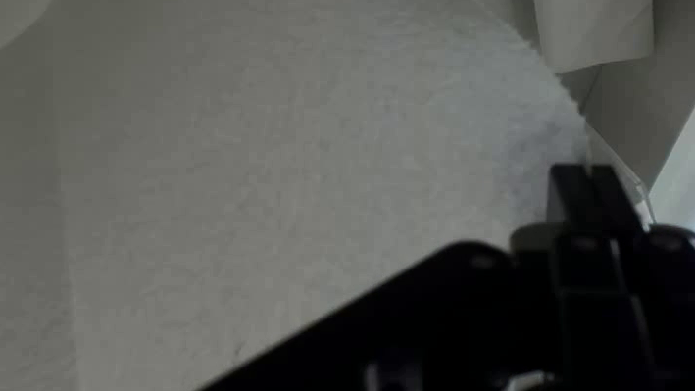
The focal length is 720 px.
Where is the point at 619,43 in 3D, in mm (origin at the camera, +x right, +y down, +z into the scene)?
(189, -106, 477)

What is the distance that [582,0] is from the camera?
0.45m

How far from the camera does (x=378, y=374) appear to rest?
0.323ft

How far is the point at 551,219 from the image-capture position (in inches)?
5.83

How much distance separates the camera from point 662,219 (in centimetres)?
52.4

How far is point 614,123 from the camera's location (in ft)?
1.73

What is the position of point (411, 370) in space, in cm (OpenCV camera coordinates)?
(0.9, 2.5, 10.5)

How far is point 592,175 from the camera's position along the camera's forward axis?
154 millimetres

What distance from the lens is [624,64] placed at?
20.20 inches

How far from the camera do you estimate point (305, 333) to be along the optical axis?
10.5cm

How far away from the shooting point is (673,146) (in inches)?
18.82

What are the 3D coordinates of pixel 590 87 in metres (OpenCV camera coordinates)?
(0.192, -0.085, 0.546)
